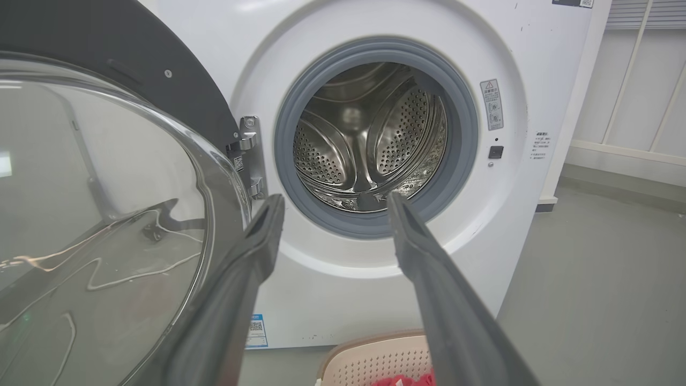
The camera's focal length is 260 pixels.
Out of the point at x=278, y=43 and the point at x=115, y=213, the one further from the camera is the point at x=278, y=43.
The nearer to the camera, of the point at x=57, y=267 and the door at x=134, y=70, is the point at x=57, y=267.
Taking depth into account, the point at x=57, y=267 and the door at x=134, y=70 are 17.5 cm apart.
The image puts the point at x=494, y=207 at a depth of 48.7 cm.
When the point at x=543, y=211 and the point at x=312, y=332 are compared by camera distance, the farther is the point at x=543, y=211.
